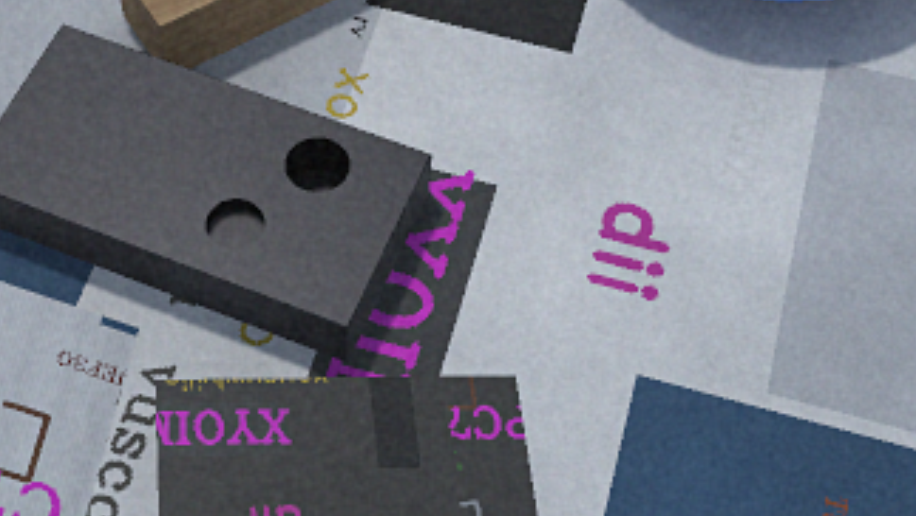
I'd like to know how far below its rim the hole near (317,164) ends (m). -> 0.015 m
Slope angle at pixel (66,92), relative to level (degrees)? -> 0°
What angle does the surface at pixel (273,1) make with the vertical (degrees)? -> 0°
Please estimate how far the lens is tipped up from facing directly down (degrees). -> 30°
